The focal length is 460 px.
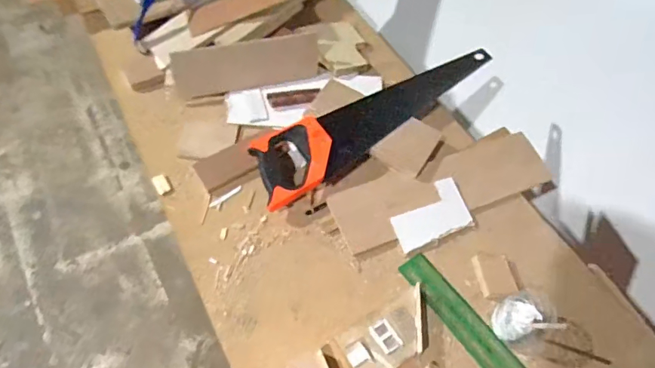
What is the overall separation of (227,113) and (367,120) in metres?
0.242

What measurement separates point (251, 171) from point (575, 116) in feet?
2.567

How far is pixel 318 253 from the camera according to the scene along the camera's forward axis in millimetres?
689

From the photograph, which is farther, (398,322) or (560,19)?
(560,19)

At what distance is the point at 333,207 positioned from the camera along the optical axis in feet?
2.378

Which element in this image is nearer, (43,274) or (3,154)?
(43,274)

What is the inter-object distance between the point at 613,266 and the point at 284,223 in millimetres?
771

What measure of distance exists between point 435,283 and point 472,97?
70.2 centimetres

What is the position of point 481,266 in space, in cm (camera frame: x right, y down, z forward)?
(22.9, 12.3, 68.7)

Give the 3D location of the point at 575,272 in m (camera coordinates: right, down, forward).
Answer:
(0.376, 0.135, 0.698)

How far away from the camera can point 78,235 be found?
1485 millimetres

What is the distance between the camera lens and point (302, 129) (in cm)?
75.0

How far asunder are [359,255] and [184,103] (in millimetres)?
397

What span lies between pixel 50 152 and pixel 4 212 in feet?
0.819

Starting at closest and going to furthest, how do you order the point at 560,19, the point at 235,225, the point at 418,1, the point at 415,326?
the point at 415,326, the point at 235,225, the point at 560,19, the point at 418,1

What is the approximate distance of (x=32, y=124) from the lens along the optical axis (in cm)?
168.1

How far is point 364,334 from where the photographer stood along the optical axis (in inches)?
24.01

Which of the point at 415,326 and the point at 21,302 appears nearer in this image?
the point at 415,326

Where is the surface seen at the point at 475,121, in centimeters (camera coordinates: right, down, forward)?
(39.0, -16.5, 121.7)

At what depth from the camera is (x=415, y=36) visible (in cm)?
131.1

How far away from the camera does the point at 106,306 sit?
1386 millimetres

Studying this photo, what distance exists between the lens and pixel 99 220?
5.030ft

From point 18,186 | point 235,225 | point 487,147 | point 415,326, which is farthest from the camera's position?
point 18,186
